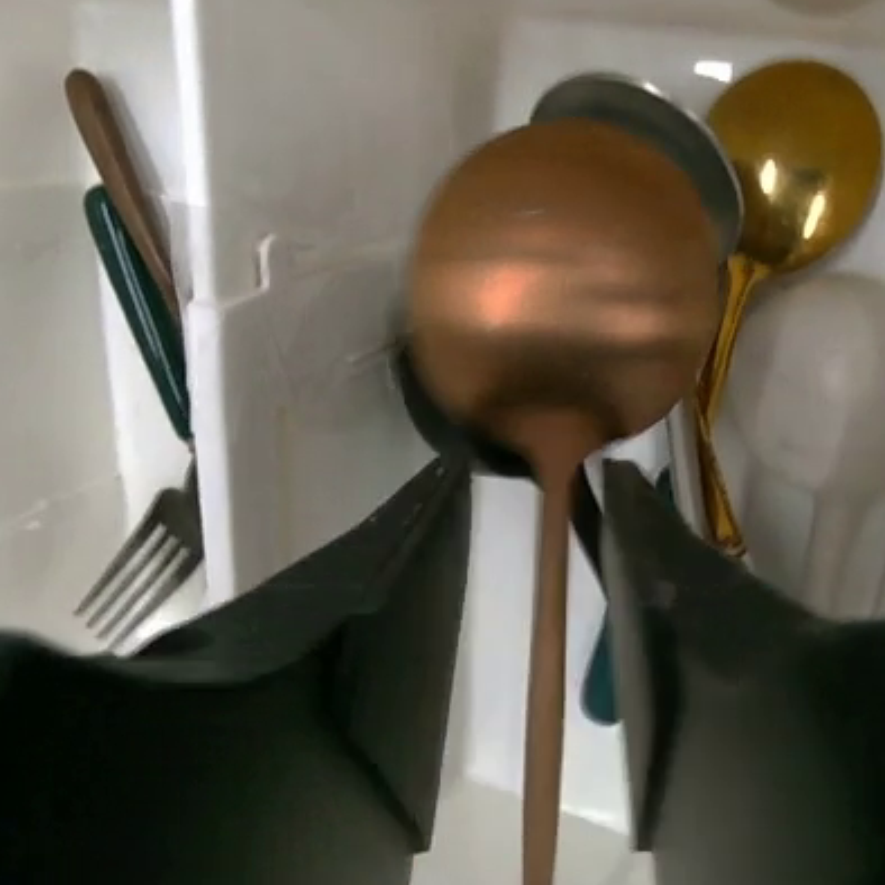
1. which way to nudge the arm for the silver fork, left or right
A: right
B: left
B
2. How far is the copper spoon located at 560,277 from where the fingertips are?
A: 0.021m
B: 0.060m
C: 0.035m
C
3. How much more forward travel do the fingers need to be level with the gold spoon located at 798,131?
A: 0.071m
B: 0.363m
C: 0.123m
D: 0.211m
A
